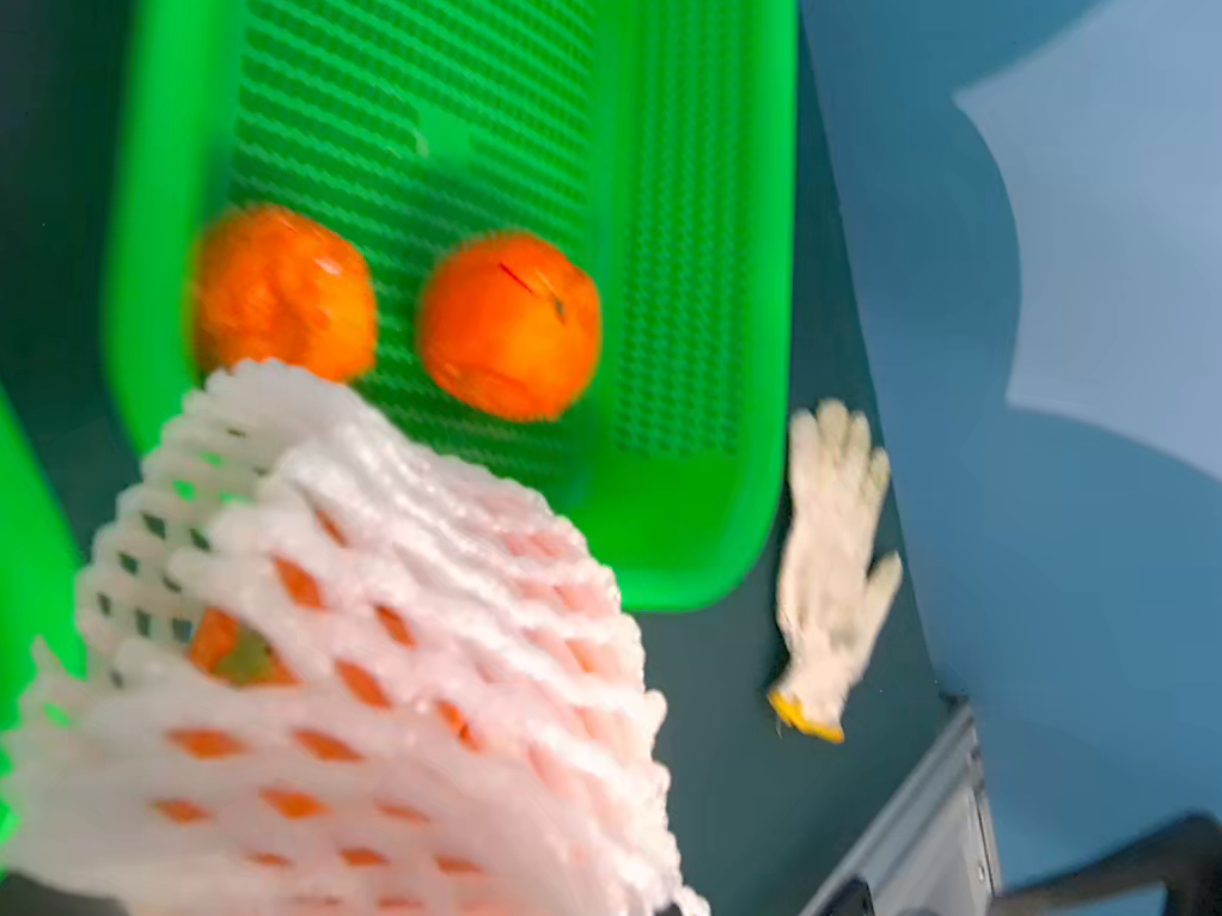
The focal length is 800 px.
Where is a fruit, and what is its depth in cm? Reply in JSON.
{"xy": [509, 311], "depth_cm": 30.7}
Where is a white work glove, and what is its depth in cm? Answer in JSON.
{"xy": [836, 600], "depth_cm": 54.9}
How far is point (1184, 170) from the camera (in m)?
0.498
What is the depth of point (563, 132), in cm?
40.3
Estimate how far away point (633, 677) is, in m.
0.110
